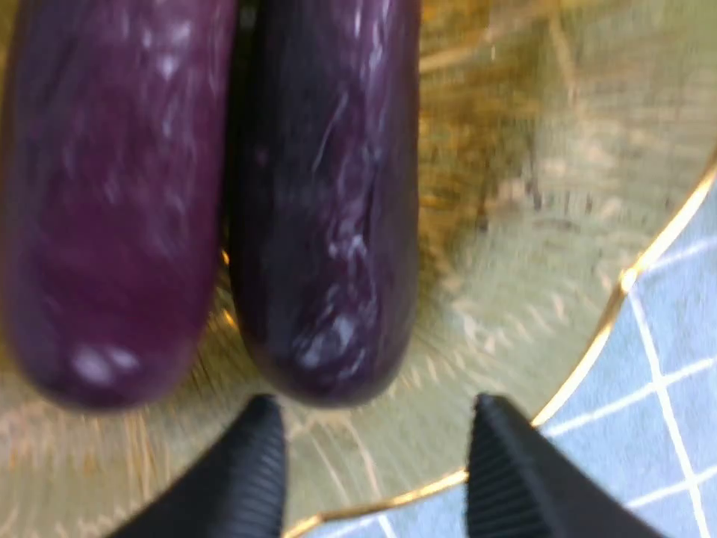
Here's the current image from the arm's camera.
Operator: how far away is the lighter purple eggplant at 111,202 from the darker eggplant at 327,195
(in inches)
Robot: 1.5in
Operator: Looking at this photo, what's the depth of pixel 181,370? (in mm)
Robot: 130mm
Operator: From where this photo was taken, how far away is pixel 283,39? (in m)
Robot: 0.123m
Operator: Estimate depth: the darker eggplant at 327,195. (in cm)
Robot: 12.8cm
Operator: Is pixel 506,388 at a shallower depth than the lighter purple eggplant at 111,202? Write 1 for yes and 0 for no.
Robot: 0
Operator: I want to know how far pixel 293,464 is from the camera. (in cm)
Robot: 19.4cm
